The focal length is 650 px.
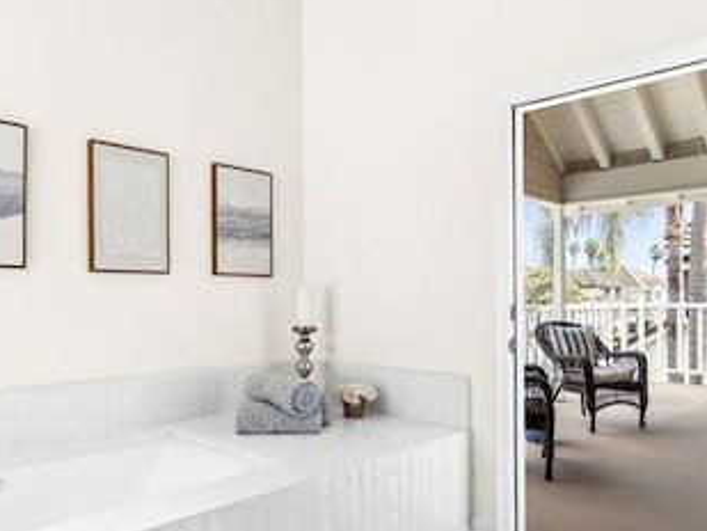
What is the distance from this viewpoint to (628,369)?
15.4 feet

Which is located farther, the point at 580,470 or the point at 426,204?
the point at 580,470

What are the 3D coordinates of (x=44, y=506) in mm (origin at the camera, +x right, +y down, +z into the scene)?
(-1085, 845, 2168)

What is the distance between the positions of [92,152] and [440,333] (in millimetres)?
1692

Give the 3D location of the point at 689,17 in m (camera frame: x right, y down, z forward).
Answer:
(1.13, -0.84, 2.34)

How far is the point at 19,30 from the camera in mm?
2400

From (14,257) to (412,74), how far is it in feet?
6.33

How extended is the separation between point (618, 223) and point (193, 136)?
18.8 feet

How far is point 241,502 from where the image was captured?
6.14 ft

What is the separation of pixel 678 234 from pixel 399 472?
19.2ft

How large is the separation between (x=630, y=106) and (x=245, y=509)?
17.7 ft

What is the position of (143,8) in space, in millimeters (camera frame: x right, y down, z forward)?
(-933, -1127, 2828)

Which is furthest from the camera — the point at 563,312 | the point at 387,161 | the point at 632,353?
the point at 563,312

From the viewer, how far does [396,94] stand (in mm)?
3175

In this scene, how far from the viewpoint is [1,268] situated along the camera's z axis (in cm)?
231

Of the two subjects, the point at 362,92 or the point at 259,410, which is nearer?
the point at 259,410

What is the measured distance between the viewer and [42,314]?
243cm

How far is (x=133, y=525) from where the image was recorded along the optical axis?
165 centimetres

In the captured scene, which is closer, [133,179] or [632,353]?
[133,179]

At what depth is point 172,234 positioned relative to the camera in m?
2.91

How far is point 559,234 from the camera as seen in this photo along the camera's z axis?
698cm

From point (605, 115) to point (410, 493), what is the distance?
193 inches

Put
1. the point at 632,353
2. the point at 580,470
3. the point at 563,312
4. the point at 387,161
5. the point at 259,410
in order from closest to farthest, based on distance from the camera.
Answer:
the point at 259,410, the point at 387,161, the point at 580,470, the point at 632,353, the point at 563,312
